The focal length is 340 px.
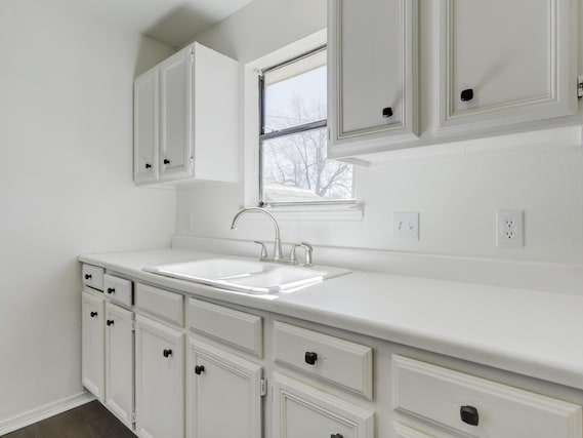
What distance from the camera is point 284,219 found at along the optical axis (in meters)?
1.89

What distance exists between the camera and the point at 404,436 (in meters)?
0.77

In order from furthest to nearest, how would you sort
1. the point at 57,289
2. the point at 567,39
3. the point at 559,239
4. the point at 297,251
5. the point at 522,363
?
the point at 57,289, the point at 297,251, the point at 559,239, the point at 567,39, the point at 522,363

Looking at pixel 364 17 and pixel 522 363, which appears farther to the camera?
pixel 364 17

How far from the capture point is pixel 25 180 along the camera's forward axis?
1998 millimetres

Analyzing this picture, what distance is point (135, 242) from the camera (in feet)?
8.03

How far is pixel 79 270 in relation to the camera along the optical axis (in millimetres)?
2194

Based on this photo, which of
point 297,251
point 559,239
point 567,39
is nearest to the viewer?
point 567,39

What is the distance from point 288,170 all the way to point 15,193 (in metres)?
1.55

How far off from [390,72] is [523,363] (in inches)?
35.6

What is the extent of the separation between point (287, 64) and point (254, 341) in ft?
5.40

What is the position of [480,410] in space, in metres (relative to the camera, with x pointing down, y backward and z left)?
(0.38, -0.66, -0.38)

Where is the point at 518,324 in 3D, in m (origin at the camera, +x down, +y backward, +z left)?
(0.25, -0.77, -0.53)

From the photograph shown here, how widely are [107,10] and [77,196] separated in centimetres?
120

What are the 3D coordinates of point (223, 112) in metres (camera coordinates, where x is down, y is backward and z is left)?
(-0.66, -2.10, 0.42)

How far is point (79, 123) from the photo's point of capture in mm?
2198

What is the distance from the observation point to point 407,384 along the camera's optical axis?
2.52 ft

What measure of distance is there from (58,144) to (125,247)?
762mm

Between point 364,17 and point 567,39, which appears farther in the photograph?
point 364,17

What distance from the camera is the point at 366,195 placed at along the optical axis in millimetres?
1536

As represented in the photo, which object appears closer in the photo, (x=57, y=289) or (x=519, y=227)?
(x=519, y=227)

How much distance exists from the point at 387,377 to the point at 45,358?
217cm

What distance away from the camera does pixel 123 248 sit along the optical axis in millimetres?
2381
